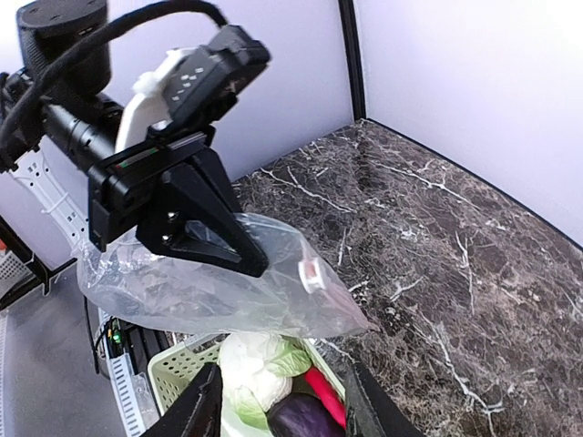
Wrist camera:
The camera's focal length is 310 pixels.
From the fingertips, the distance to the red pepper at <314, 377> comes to 28.6 centimetres.
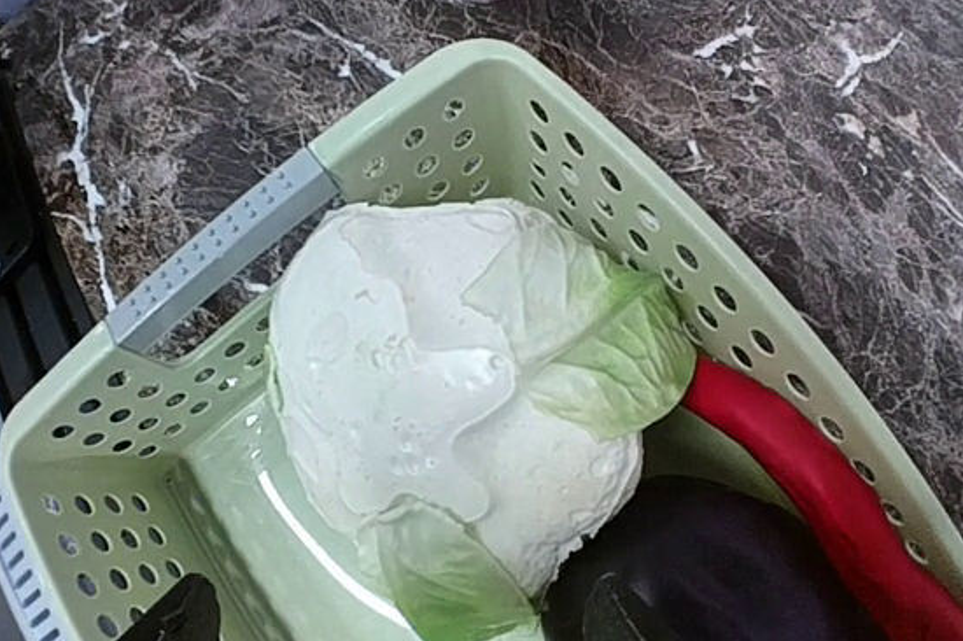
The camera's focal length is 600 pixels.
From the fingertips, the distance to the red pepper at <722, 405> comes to 9.9 centimetres.
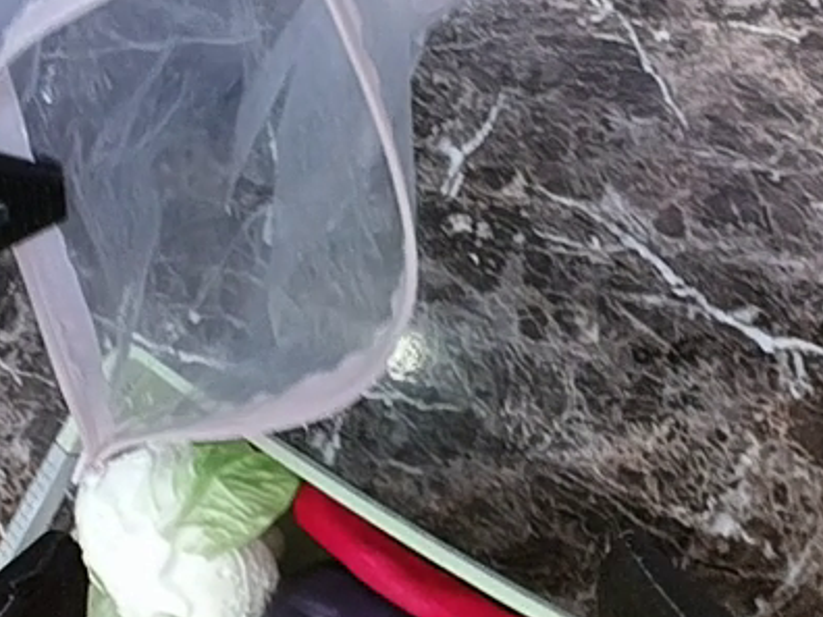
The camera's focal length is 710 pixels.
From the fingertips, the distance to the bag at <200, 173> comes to 11.4 centimetres.
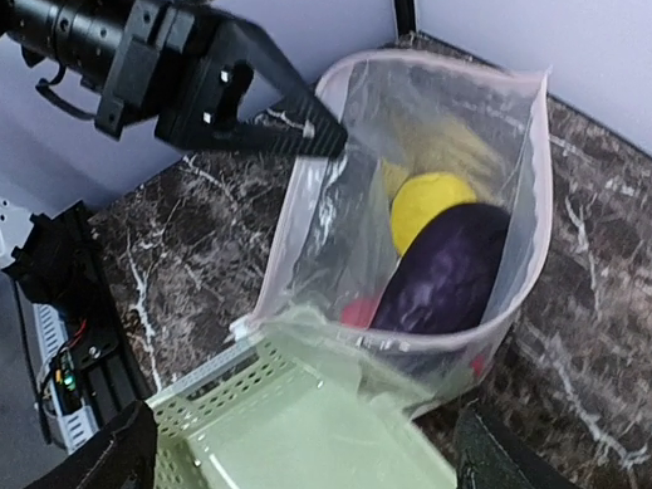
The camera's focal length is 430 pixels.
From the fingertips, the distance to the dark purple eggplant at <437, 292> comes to 16.9 centimetres.
